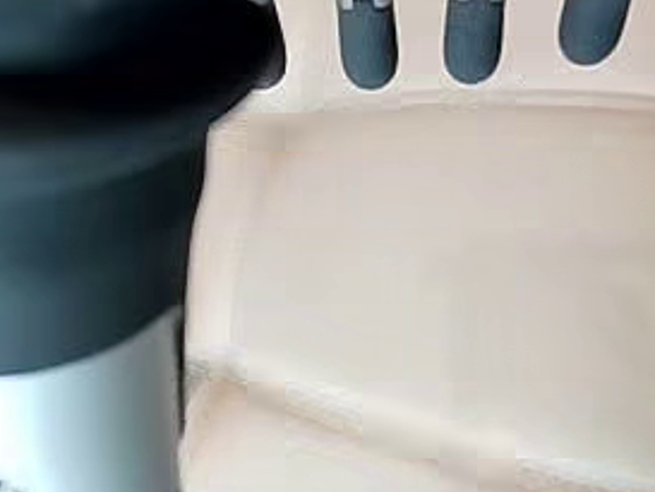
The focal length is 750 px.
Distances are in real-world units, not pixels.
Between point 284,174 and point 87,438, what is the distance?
1.539 feet

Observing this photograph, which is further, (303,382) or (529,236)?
(303,382)

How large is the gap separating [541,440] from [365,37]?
0.25 m

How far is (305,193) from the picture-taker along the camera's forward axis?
50.5cm

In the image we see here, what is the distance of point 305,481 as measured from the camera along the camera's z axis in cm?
43.7

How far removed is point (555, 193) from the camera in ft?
1.29

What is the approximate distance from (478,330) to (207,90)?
352mm

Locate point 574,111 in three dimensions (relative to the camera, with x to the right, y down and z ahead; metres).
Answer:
(0.130, -0.070, 0.400)

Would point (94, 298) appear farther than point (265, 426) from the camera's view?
No

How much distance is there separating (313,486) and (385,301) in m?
0.11

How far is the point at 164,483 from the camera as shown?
7.4 cm

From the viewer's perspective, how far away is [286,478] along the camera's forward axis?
447 millimetres

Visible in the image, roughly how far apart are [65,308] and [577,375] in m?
0.34

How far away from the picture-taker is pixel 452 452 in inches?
15.12

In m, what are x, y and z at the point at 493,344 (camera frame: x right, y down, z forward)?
(0.084, 0.050, 0.388)

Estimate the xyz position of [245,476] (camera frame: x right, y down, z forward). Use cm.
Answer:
(-5.0, 14.1, 47.0)

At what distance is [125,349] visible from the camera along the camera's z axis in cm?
6.2

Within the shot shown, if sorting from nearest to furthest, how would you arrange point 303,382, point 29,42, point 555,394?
point 29,42
point 555,394
point 303,382

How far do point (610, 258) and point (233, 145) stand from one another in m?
0.30

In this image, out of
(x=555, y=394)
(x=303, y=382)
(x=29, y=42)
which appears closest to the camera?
(x=29, y=42)

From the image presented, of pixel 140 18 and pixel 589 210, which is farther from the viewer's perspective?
pixel 589 210

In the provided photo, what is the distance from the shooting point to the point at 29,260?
5.3 centimetres

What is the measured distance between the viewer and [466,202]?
41.9 cm
